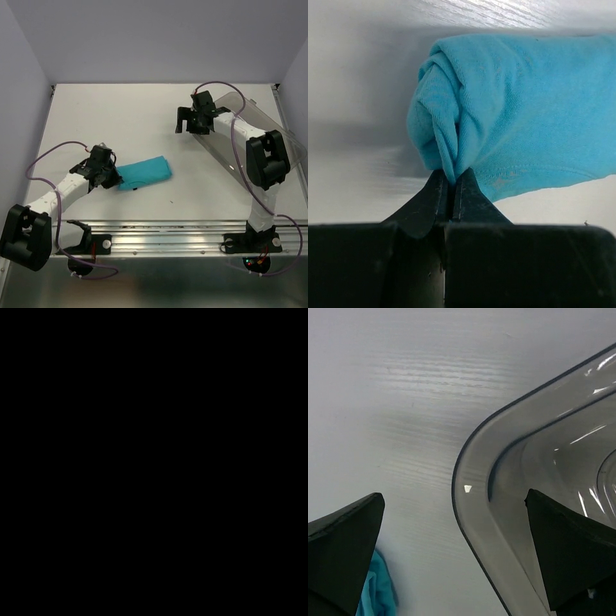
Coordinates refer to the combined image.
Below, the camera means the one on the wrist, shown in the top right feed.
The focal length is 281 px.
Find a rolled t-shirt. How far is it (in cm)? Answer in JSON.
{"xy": [557, 108], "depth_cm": 15.1}
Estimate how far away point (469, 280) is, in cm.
3.0
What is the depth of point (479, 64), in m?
0.12
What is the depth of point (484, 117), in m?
0.13
